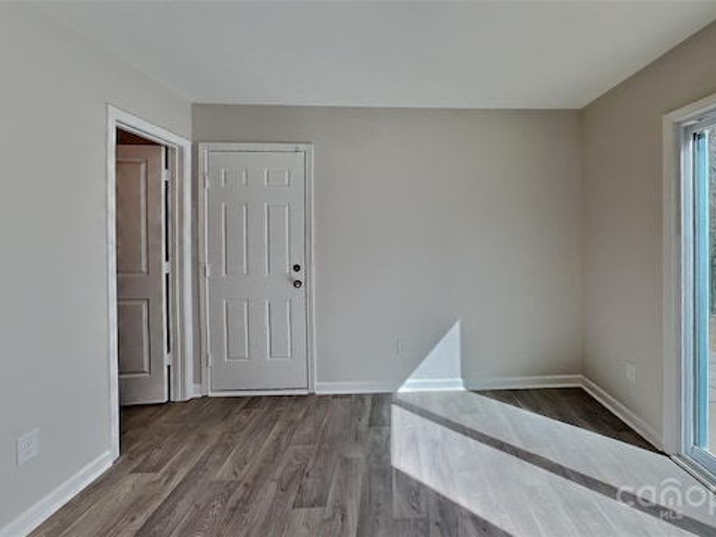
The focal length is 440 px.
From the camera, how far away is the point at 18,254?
2.11m

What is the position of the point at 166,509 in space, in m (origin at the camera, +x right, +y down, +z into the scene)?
(-0.92, 1.18, 2.25)

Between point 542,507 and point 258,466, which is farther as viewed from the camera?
point 258,466

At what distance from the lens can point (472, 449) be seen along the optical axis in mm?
2678

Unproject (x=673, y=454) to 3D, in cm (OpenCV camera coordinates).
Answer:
(187, 110, 243)

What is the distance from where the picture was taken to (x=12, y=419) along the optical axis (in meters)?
2.09

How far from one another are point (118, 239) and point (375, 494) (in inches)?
110

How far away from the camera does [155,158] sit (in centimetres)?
360

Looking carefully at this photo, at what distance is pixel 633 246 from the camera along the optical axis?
2.84 m

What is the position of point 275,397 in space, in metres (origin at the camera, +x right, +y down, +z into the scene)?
(-0.68, 1.08, 3.77)

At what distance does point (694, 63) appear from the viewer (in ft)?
7.25

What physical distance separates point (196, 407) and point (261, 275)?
45.5 inches

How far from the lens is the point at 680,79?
7.59ft

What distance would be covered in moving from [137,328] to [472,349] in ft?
9.00

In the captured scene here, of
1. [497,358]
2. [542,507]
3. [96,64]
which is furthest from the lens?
[497,358]

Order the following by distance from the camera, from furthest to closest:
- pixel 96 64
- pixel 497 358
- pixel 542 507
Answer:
1. pixel 497 358
2. pixel 96 64
3. pixel 542 507

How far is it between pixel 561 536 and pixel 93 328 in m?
2.61

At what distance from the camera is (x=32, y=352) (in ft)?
7.20

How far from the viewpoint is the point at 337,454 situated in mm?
2726

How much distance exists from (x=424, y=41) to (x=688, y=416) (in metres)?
2.63

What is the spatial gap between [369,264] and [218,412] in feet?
5.40

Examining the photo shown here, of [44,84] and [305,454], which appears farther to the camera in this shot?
[305,454]

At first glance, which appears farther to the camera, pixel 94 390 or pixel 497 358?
pixel 497 358
